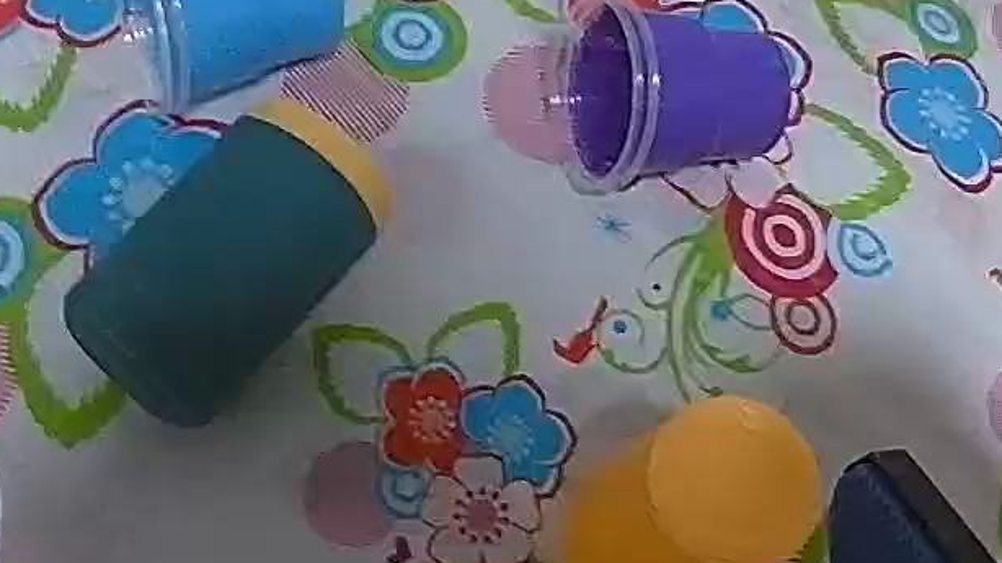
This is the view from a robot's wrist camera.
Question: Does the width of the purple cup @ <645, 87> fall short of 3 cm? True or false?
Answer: false

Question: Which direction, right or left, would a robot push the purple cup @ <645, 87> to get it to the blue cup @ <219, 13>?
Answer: left

